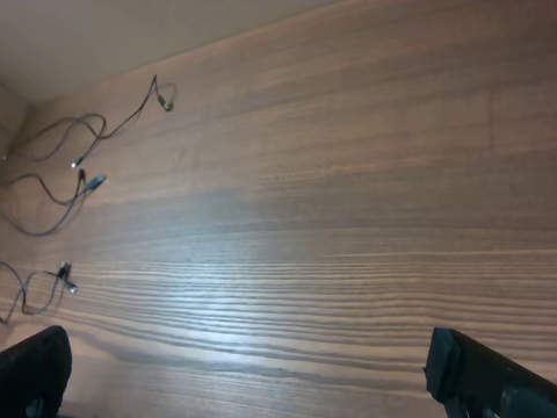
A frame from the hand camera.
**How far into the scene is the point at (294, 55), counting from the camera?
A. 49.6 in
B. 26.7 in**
B. 26.7 in

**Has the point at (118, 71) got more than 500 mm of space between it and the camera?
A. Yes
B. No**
A. Yes

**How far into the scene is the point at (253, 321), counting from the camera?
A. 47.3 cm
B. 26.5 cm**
A. 47.3 cm

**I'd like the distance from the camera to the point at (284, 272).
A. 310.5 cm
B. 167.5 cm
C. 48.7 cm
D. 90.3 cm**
C. 48.7 cm

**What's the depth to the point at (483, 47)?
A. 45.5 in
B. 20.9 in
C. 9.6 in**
B. 20.9 in

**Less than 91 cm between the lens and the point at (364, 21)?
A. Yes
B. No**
A. Yes

